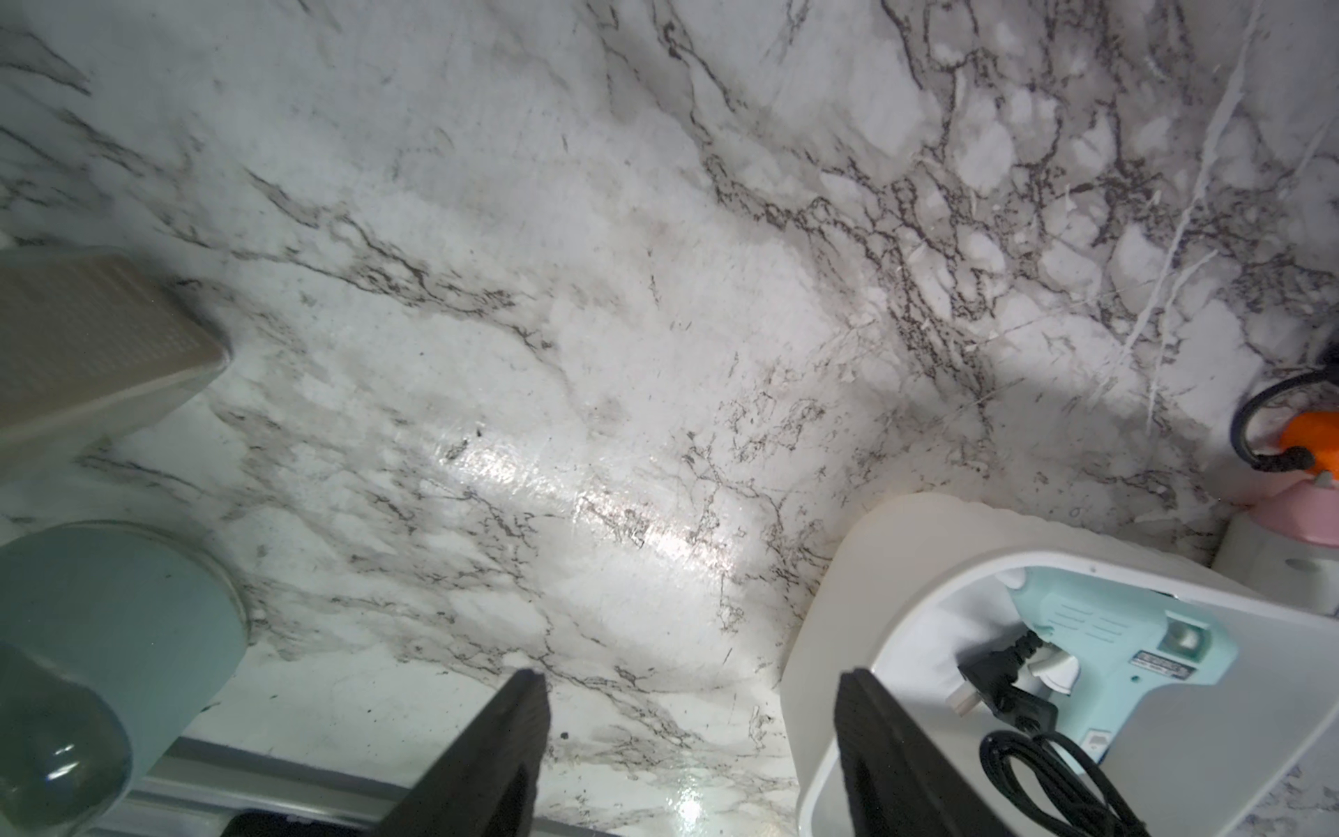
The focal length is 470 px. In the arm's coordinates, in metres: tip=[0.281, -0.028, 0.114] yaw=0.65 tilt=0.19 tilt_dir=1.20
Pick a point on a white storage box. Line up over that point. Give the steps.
White storage box: pixel (913, 602)
Going straight down, the gripper lands at: (644, 459)
Gap right in the image ≈ 0.085 m
Gap up in the image ≈ -0.027 m
Image right, in the arm's axes = (cos(yaw), sin(yaw)) = (cos(0.65), sin(0.65)) = (0.796, 0.605)
Image up, in the arm's axes = (-sin(yaw), cos(yaw)) = (-0.605, 0.796)
Move = gap right × image right + gap up × image up = 0.085 × (0.796, 0.605) + (-0.027) × (-0.605, 0.796) = (0.084, 0.030) m
Goal = tip + move = (0.281, -0.028) + (0.084, 0.030) = (0.365, 0.002) m
Length of the move = √(0.084² + 0.030²) = 0.089 m
Lined up to begin with (within 0.02 m)? 0.089 ≥ 0.02, so no
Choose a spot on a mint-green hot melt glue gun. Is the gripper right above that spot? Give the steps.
Mint-green hot melt glue gun: pixel (1141, 640)
Going straight down, the gripper lands at: (644, 459)
Gap right in the image ≈ 0.222 m
Gap up in the image ≈ -0.081 m
Image right, in the arm's axes = (cos(yaw), sin(yaw)) = (cos(0.65), sin(0.65)) = (0.796, 0.605)
Image up, in the arm's axes = (-sin(yaw), cos(yaw)) = (-0.605, 0.796)
Move = gap right × image right + gap up × image up = 0.222 × (0.796, 0.605) + (-0.081) × (-0.605, 0.796) = (0.226, 0.070) m
Goal = tip + move = (0.281, -0.028) + (0.226, 0.070) = (0.507, 0.042) m
Length of the move = √(0.226² + 0.070²) = 0.237 m
Lined up (within 0.02 m)? 0.237 ≥ 0.02, so no
